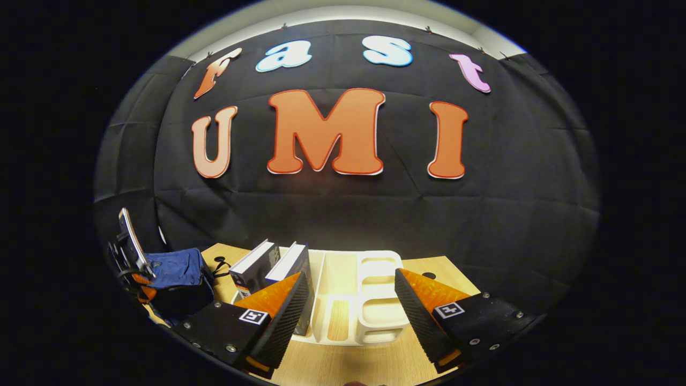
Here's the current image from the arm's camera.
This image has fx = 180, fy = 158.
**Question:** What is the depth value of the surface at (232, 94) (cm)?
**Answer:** ~43 cm

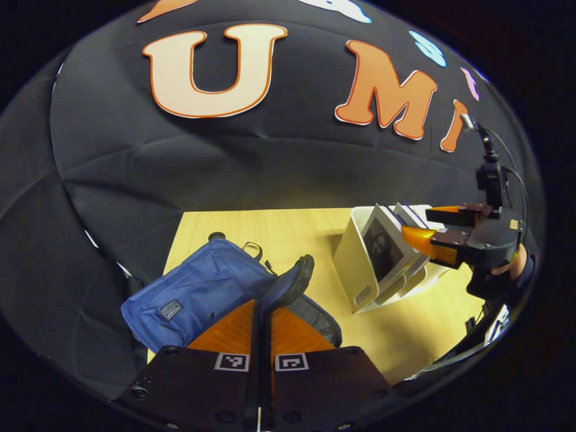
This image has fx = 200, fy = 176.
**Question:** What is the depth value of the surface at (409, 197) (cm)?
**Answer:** ~79 cm

